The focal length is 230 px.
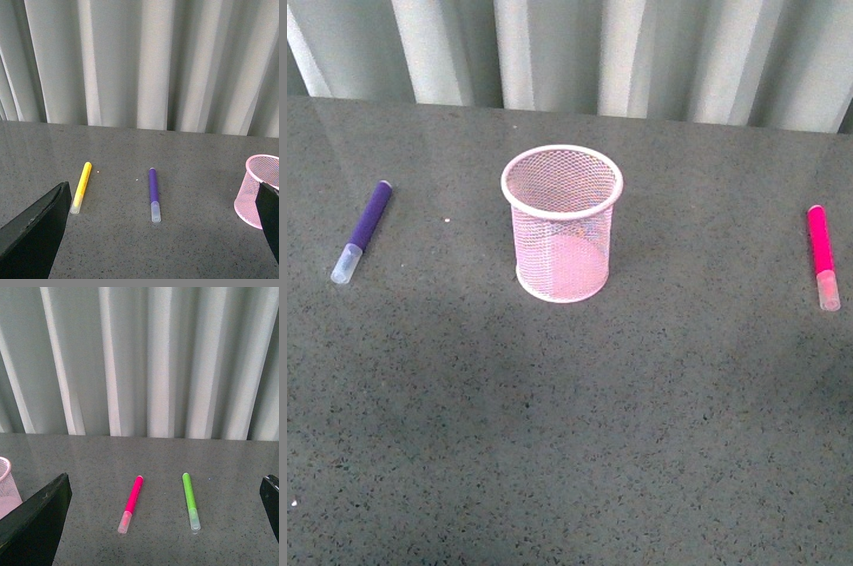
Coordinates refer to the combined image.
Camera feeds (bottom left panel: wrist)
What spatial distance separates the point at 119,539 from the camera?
374mm

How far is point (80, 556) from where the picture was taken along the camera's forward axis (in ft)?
1.150

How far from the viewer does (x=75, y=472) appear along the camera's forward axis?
52.9 centimetres

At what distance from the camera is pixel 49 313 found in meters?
0.500

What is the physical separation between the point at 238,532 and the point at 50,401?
573 millimetres

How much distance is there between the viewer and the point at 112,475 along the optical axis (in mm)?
515

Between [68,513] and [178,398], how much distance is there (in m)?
0.391

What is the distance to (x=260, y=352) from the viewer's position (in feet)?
1.684

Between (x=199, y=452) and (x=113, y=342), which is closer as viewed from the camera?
(x=113, y=342)

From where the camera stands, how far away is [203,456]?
575 mm

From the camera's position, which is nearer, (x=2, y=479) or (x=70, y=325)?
(x=2, y=479)

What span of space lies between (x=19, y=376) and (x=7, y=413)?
17.0cm

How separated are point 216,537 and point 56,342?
0.515 m

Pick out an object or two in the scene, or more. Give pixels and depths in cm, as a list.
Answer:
- pink pen (132, 503): 42.5 cm

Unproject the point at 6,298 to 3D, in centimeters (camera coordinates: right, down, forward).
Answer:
(-28.9, -27.9, 50.6)

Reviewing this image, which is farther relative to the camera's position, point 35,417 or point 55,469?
point 35,417

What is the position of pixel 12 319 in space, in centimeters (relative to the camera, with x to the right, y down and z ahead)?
(-28.9, -24.3, 52.9)

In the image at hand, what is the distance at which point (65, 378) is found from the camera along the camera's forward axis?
1.914 ft
